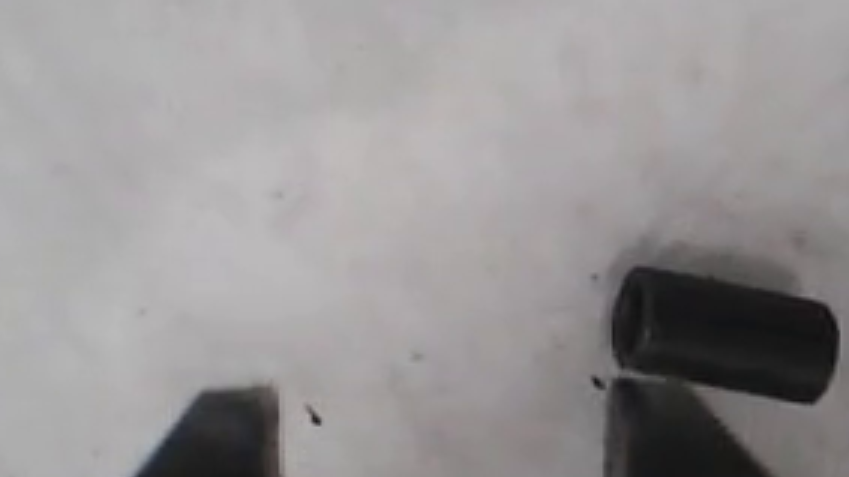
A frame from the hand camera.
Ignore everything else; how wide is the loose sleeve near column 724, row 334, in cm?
The loose sleeve near column 724, row 334: about 2 cm.

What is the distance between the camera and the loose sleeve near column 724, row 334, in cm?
Close to 25 cm.

